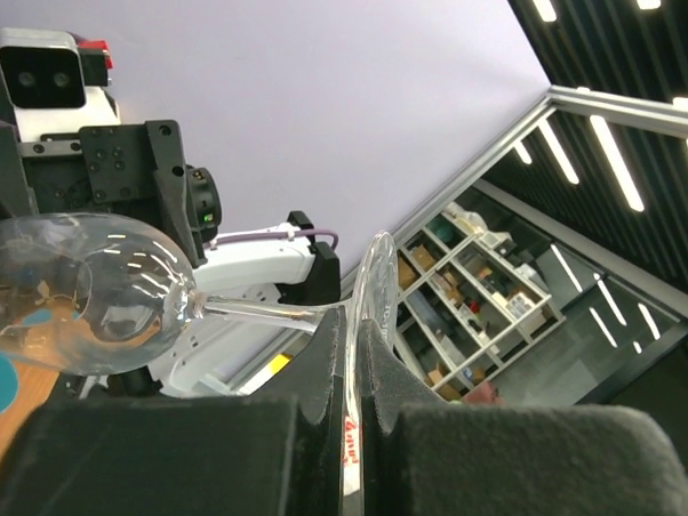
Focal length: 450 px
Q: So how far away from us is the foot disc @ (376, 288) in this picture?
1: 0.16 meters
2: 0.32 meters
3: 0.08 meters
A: 1: 0.16 meters
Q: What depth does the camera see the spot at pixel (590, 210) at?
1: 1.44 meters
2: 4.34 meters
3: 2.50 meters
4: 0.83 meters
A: 2: 4.34 meters
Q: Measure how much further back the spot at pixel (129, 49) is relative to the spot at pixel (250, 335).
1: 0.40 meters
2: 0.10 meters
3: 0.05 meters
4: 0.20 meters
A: 2: 0.10 meters
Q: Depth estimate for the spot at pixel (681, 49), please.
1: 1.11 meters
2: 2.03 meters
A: 2: 2.03 meters
